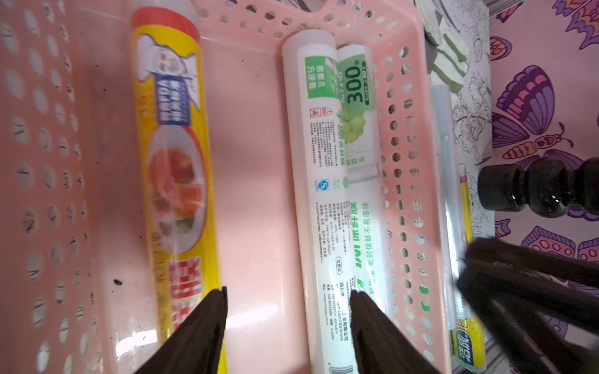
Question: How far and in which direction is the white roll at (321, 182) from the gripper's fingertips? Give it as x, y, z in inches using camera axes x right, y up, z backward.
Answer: 1.0, 2.0, -2.8

